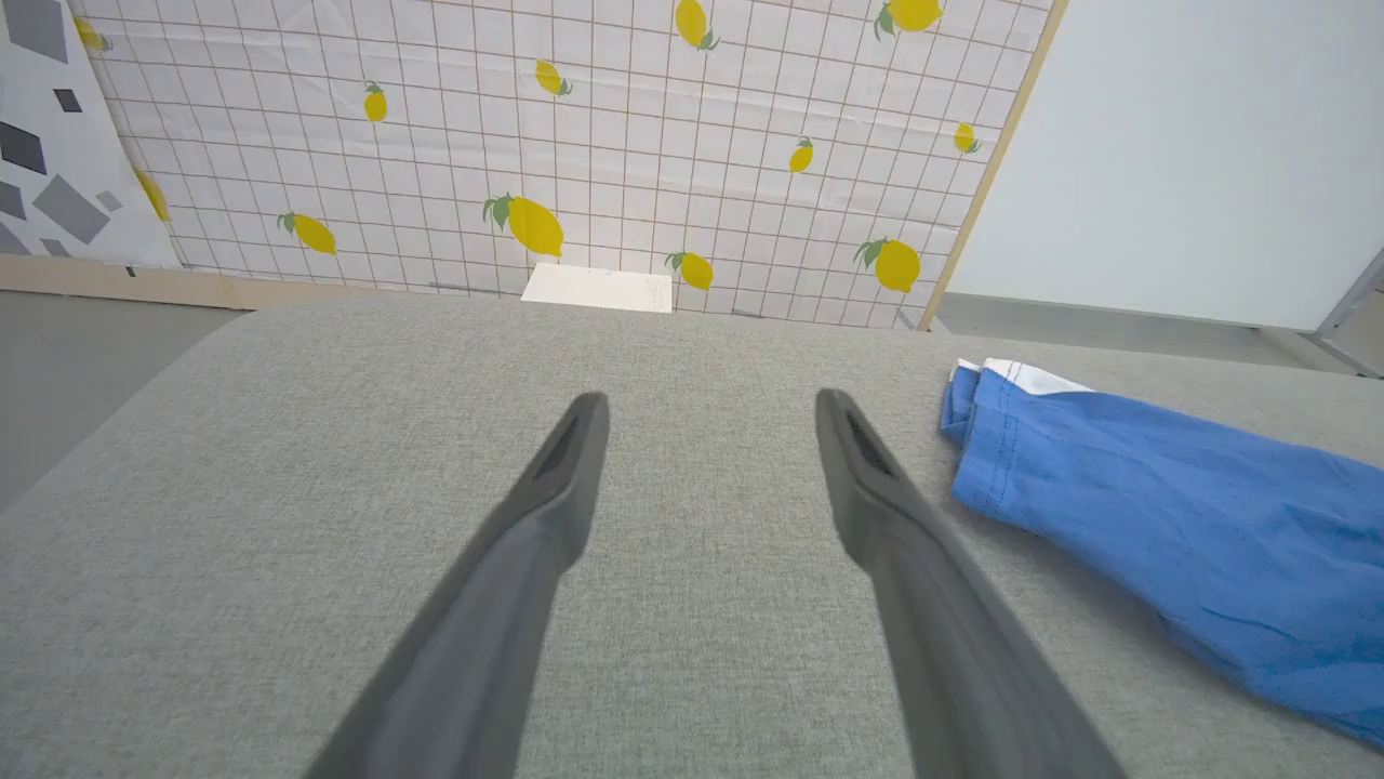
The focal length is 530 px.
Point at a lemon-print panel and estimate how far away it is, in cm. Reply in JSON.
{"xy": [540, 140], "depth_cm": 72.4}
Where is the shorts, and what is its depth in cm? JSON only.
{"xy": [1167, 509], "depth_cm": 20.1}
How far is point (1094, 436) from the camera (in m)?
0.250
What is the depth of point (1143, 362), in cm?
39.5
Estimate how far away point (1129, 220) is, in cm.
102.3
